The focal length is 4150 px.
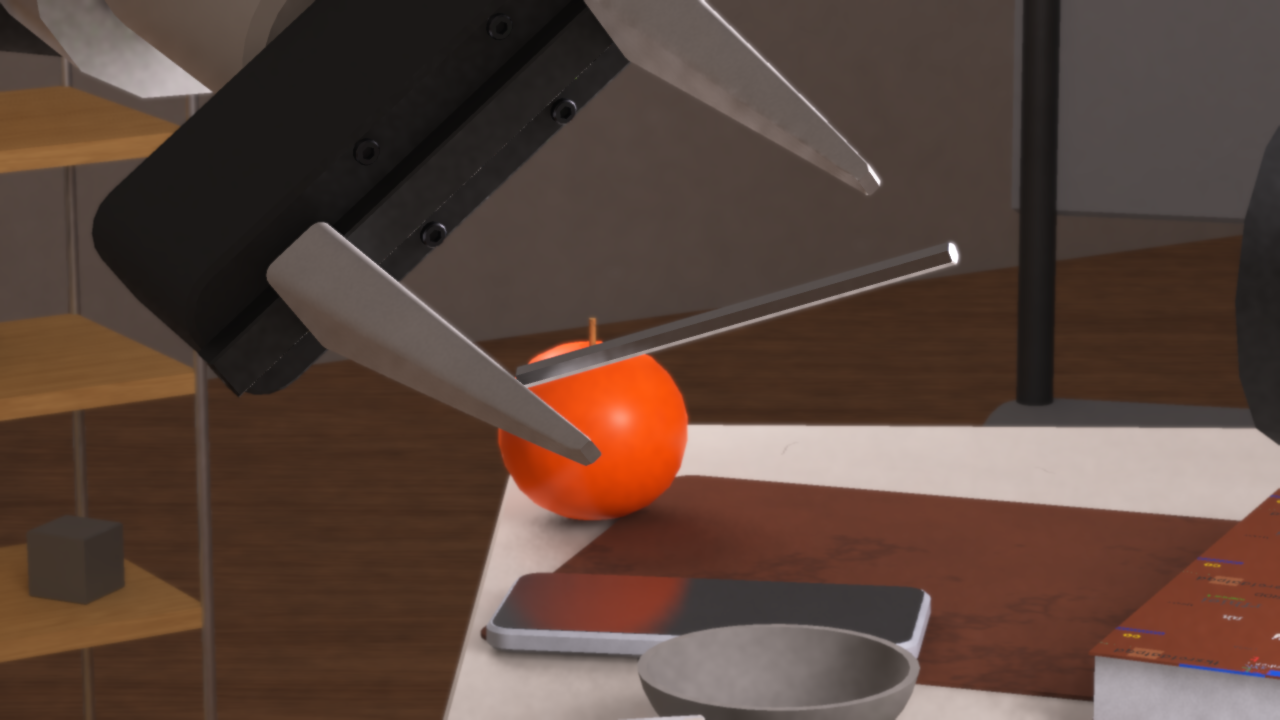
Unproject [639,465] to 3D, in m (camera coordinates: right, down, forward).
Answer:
(0.000, 0.038, 1.510)

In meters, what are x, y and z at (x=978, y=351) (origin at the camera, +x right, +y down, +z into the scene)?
(0.430, -0.011, 5.266)

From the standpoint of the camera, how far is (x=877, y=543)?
1.506 meters

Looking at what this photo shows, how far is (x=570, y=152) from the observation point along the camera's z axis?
534.8 centimetres

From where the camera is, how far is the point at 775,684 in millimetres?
1316

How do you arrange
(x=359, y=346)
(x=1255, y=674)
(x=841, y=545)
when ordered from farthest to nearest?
(x=841, y=545), (x=1255, y=674), (x=359, y=346)

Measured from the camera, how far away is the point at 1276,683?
1.275 m

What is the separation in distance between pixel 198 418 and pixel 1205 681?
171.3cm

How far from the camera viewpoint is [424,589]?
13.956ft

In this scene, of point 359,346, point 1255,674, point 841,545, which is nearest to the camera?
point 359,346

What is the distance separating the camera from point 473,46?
76.6 cm

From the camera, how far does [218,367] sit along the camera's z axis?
757 mm

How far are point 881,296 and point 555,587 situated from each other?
164.21 inches

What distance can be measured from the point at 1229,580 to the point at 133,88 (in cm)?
59.6

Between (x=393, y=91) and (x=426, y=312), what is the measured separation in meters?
0.054

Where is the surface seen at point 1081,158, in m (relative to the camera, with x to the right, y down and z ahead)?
(0.327, -0.149, 3.074)

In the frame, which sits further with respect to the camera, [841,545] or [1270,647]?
[841,545]

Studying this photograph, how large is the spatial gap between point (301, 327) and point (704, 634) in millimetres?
565

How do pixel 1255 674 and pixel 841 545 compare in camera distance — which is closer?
pixel 1255 674

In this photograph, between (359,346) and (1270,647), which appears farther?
(1270,647)

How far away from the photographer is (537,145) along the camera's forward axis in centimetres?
78.1

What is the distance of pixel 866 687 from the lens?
4.274ft

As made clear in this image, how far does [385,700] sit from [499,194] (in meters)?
1.503
